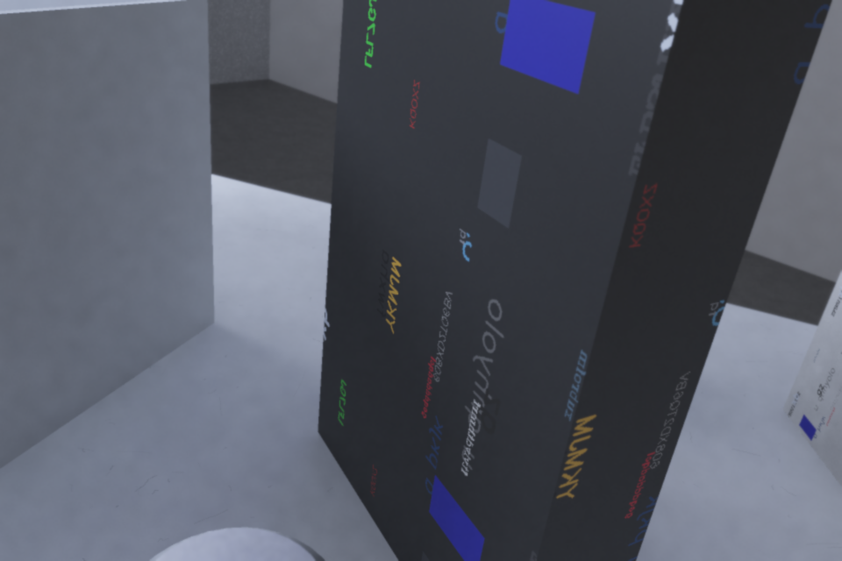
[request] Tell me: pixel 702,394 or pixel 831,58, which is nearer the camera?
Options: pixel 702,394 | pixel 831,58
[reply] pixel 702,394
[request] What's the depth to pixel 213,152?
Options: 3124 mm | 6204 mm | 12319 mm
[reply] 3124 mm
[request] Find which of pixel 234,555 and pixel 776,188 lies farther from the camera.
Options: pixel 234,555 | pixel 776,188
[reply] pixel 776,188
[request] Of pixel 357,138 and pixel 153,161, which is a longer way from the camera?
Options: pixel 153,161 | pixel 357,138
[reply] pixel 153,161
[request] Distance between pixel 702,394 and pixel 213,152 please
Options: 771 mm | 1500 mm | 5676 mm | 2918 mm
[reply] 2918 mm
